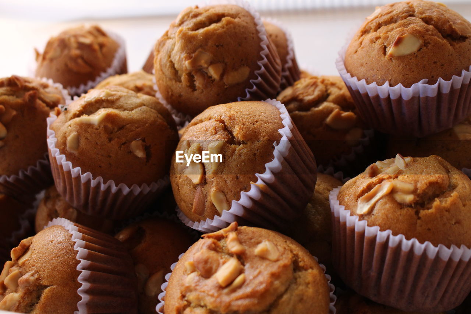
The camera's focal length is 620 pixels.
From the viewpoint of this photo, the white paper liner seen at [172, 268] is 26 centimeters away.
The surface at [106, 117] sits 28 centimeters from the camera.
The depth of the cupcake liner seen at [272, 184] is 26 centimeters.
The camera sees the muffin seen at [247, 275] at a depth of 23 centimeters.
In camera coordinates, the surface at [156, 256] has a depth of 29 centimeters.
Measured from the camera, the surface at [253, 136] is 26 centimeters away.
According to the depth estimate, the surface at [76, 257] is 27 centimeters from the camera.
